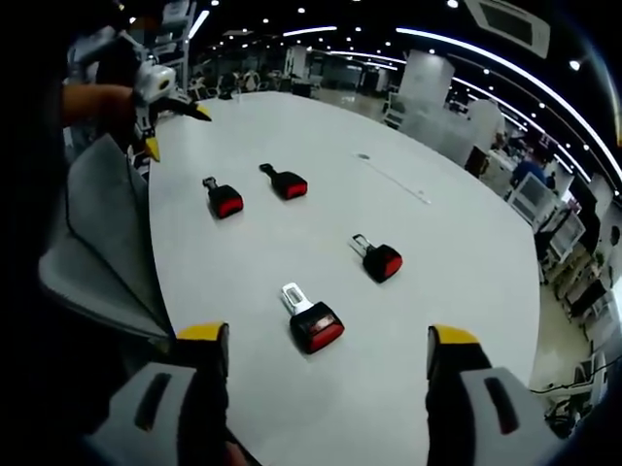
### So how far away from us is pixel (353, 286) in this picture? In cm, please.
27.5 centimetres

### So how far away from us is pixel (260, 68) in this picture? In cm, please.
395.9 centimetres

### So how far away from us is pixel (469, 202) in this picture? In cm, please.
54.3 centimetres

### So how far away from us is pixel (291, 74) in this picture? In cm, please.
442.7 centimetres

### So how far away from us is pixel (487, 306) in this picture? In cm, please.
27.2 centimetres

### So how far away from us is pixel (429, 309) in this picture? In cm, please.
26.2 centimetres

